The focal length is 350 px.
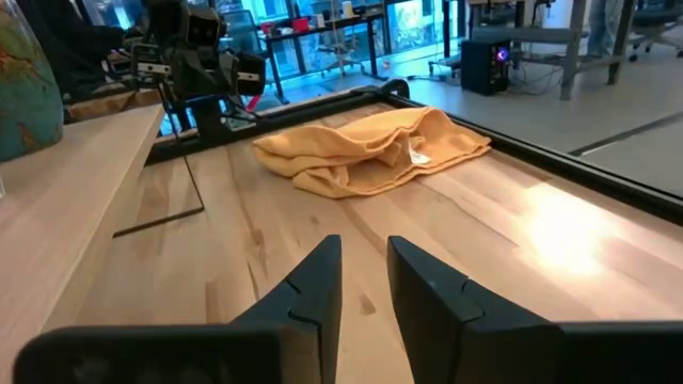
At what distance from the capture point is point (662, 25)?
10.328ft

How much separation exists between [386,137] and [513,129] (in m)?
2.272

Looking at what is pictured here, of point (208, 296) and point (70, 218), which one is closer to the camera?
point (70, 218)

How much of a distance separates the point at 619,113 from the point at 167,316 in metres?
3.017

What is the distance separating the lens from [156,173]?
624mm

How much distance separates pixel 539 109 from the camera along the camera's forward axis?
265.9cm

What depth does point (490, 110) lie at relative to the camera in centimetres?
279.6

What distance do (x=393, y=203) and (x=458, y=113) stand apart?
267.1 cm

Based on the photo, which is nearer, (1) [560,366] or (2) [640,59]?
(1) [560,366]

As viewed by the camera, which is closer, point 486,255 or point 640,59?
point 486,255

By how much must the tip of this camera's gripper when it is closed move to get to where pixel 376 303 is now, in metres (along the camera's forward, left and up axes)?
(0.173, -0.018, -0.072)

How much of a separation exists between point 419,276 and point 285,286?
0.100 feet

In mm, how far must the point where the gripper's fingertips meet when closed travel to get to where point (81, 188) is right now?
193

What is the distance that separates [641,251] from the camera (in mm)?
284

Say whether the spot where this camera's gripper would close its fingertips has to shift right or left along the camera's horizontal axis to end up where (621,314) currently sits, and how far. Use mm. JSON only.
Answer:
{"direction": "right", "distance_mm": 184}

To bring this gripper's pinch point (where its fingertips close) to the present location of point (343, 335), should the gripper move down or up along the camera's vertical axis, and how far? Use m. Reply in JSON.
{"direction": "down", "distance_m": 0.089}

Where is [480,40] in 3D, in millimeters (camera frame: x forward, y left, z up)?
(3004, -1223, 1336)

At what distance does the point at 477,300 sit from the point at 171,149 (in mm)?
719

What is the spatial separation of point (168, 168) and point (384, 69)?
12.091 ft

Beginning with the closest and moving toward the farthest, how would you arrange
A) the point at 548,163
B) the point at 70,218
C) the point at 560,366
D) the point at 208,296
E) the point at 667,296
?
1. the point at 560,366
2. the point at 70,218
3. the point at 667,296
4. the point at 208,296
5. the point at 548,163

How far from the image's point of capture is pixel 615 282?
26.1 centimetres

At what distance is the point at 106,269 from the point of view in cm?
38.6

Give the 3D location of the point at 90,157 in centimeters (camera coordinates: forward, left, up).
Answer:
(26.0, 19.0, 2.7)

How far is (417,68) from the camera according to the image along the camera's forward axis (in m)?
3.885

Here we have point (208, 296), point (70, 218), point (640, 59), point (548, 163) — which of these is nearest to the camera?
point (70, 218)

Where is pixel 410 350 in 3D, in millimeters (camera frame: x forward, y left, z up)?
(87, -18, -40)

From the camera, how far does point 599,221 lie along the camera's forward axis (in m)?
0.323
